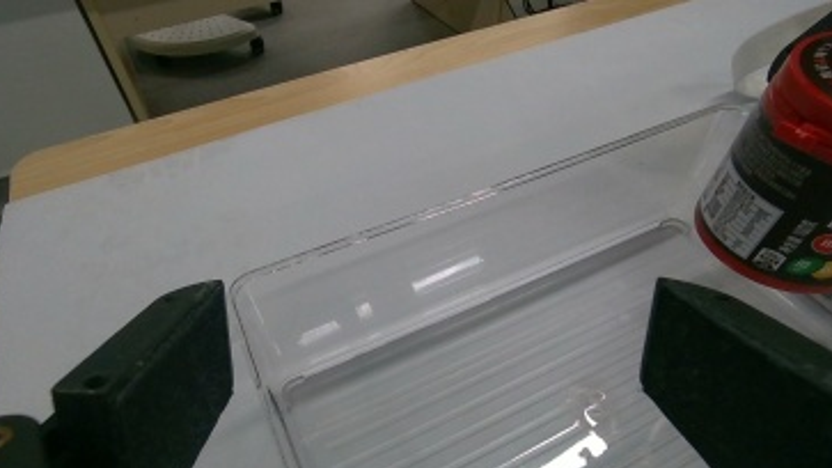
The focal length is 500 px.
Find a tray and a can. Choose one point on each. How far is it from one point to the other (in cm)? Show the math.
Tray: at (445, 333), depth: about 25.4 cm
Can: at (782, 205), depth: about 17.8 cm
Difference across the image: about 12.5 cm
Depth difference = 25.4 - 17.8 = 7.6 cm
Distance = sqrt(difference across the image^2 + depth difference^2) = sqrt(12.5^2 + 7.6^2) = 14.6 cm
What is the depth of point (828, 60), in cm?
16.5
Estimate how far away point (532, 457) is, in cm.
21.1
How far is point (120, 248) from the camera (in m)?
0.308
